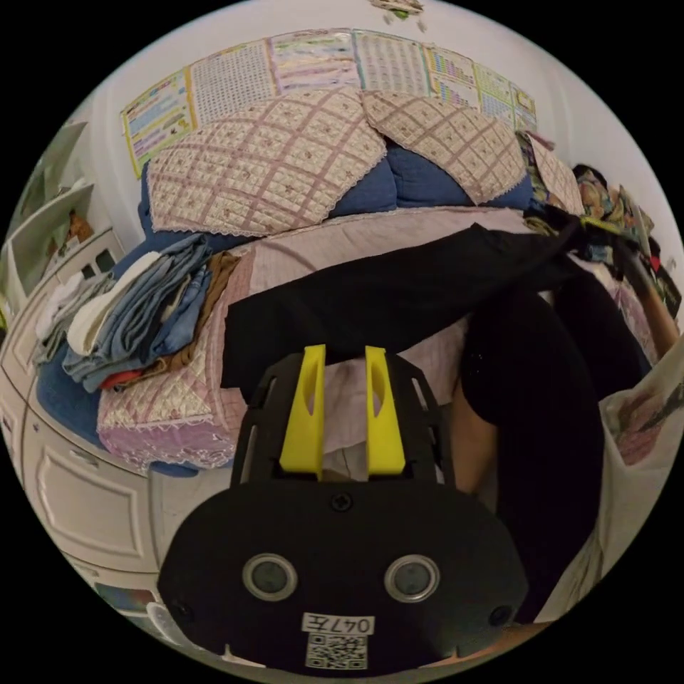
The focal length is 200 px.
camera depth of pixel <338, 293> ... 60.2 centimeters
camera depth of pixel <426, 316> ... 51.3 centimeters
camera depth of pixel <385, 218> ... 107.3 centimeters
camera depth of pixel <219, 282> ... 80.9 centimeters
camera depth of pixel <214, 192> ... 85.9 centimeters
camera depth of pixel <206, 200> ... 86.4 centimeters
